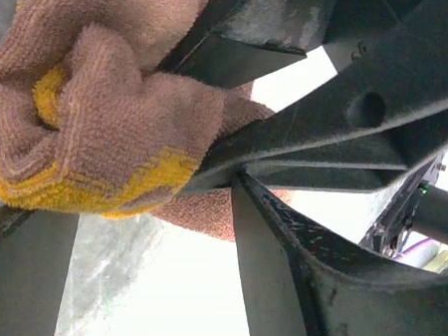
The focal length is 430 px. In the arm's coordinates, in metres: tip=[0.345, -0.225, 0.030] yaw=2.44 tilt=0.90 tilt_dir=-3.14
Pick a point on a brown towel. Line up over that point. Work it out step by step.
Brown towel: at (94, 129)
Spot straight below the gripper: (153, 176)
Gap right in the image ≈ -0.038 m
Gap up in the image ≈ 0.034 m
Image right, in the arm's axes = (cos(yaw), sin(yaw)) = (cos(2.44), sin(2.44)) = (-0.764, 0.645)
Image up, in the arm's axes = (-sin(yaw), cos(yaw)) = (-0.645, -0.764)
Move = gap right · image right + gap up · image up = -0.038 · (-0.764, 0.645) + 0.034 · (-0.645, -0.764) = (0.007, -0.050) m
New position = tip + move = (0.345, -0.225) + (0.007, -0.050) = (0.352, -0.275) m
Distance to move = √(0.007² + (-0.050)²) = 0.050 m
Lined up already (within 0.02 m)? 0.050 ≥ 0.02, so no
